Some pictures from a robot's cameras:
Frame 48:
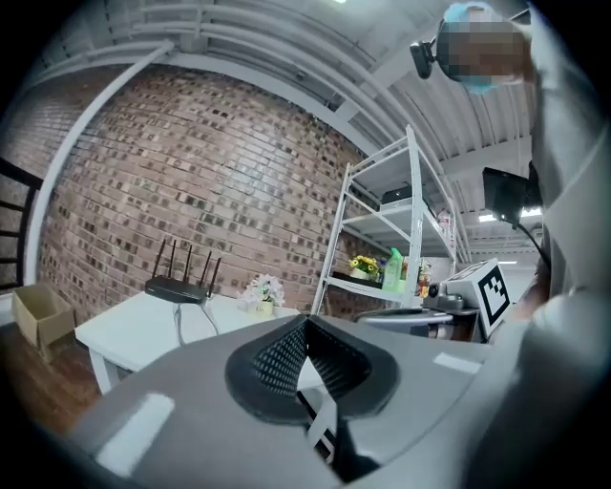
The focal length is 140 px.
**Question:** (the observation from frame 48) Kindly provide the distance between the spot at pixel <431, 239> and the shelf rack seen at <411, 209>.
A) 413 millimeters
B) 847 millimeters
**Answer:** A

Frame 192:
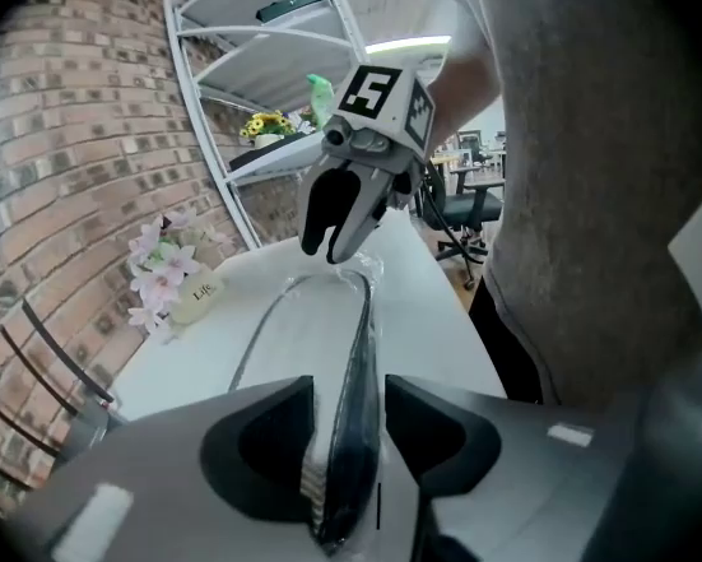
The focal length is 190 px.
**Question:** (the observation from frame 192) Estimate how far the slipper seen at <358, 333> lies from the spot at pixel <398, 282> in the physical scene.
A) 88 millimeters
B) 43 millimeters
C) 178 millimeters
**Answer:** A

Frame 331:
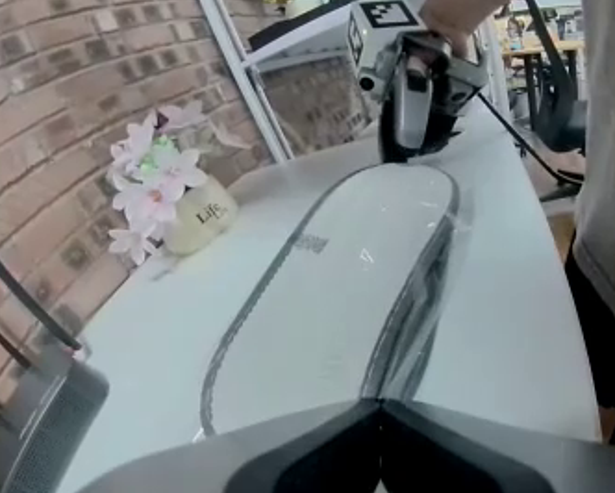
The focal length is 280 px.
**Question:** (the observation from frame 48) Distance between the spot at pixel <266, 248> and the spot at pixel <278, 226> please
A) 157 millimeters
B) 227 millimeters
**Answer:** A

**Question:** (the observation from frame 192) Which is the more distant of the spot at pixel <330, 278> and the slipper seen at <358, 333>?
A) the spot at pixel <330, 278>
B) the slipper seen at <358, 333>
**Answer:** A

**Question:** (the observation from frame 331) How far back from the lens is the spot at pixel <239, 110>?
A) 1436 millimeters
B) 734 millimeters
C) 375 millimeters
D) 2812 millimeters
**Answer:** B

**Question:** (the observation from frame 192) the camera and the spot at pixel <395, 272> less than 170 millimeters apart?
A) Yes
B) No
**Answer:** B

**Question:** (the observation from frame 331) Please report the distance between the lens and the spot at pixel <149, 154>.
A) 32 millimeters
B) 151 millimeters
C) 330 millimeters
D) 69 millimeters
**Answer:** C

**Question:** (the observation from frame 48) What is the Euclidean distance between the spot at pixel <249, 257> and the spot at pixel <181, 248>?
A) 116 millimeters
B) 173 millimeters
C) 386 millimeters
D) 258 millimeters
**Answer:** C

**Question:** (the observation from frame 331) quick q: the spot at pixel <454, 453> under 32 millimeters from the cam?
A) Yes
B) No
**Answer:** B

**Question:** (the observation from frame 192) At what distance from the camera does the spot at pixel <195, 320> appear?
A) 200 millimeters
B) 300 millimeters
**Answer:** B

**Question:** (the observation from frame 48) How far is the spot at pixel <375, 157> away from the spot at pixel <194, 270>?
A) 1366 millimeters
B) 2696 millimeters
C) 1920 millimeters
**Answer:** A

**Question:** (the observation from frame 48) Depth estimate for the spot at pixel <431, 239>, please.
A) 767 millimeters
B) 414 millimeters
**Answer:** A

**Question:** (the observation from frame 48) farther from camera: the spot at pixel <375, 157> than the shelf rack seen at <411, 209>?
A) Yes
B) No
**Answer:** A

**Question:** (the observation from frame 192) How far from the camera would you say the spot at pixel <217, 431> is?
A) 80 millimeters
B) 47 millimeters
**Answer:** B

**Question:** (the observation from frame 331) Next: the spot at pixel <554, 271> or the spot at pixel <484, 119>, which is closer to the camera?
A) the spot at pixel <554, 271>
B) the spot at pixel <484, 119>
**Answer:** A

